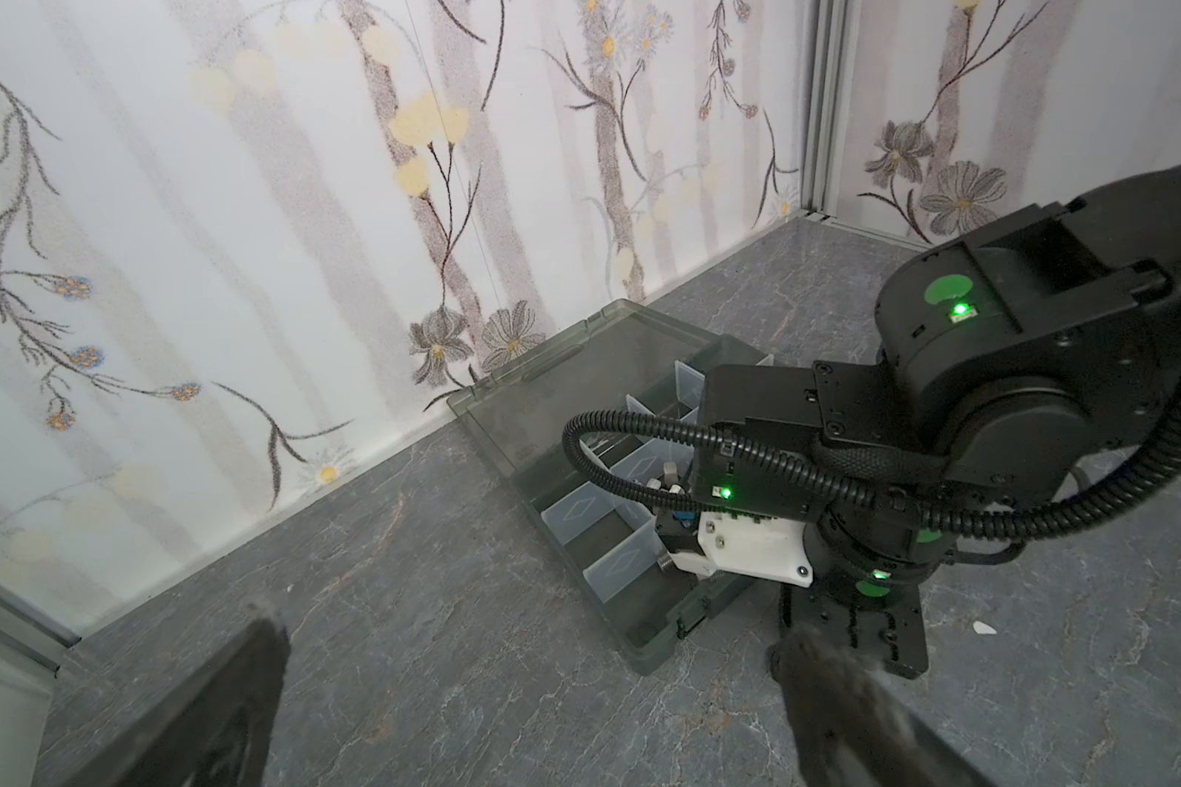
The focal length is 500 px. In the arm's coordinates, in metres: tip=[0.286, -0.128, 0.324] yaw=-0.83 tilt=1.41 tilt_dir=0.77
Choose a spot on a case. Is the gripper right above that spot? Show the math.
Case: pixel (651, 634)
Going straight down, the gripper lands: below the picture
Offset right in the picture ≈ 0.032 m
Offset up in the picture ≈ 0.144 m
Picture right, in the arm's axes = (cos(yaw), sin(yaw)) = (cos(-0.83), sin(-0.83)) = (0.675, -0.738)
Picture up, in the arm's axes = (-sin(yaw), cos(yaw)) = (0.738, 0.675)
Move = offset right × picture right + offset up × picture up = 0.032 × (0.675, -0.738) + 0.144 × (0.738, 0.675) = (0.128, 0.074) m
Target = tip + move = (0.286, -0.128) + (0.128, 0.074) = (0.414, -0.054) m
Distance to move = √(0.128² + 0.074²) = 0.148 m
Lined up (within 0.02 m)? 0.148 ≥ 0.02, so no
